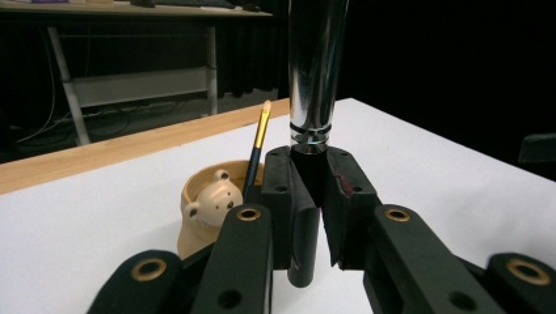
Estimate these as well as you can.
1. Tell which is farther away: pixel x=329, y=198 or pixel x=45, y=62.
pixel x=45, y=62
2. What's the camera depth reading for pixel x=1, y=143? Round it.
123 cm
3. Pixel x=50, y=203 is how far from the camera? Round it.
28 cm
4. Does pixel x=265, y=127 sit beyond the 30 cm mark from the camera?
no
